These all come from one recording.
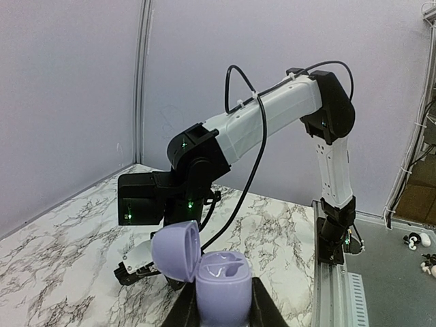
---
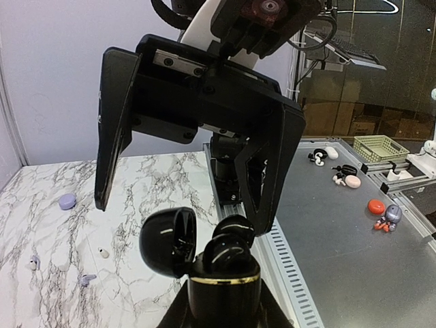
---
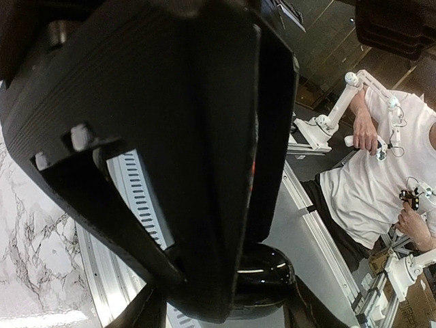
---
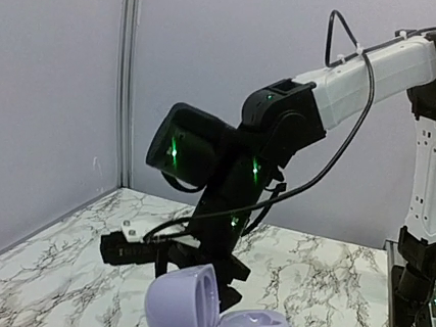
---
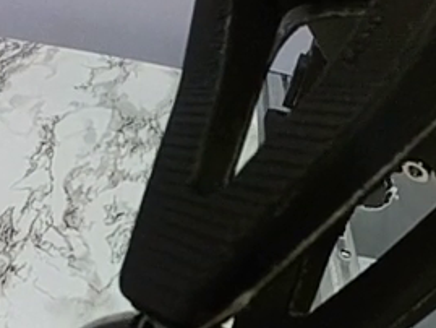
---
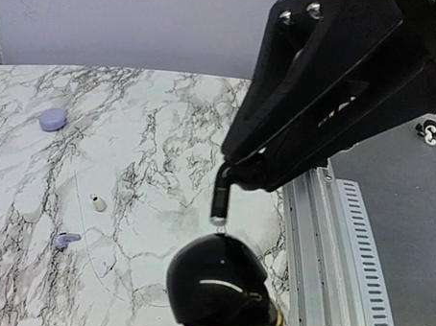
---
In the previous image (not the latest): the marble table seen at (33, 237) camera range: 40.5 centimeters.
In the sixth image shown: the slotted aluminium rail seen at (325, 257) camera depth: 36.8 centimeters.
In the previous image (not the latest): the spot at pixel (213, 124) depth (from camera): 7.6 centimeters.
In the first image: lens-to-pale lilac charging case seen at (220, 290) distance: 6.9 centimeters.
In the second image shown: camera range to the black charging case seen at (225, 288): 5.9 centimeters.
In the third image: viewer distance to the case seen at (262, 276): 7.1 centimeters.
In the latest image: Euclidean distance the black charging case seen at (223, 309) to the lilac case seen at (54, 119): 52.2 centimeters.
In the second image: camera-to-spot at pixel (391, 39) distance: 217.6 centimeters.
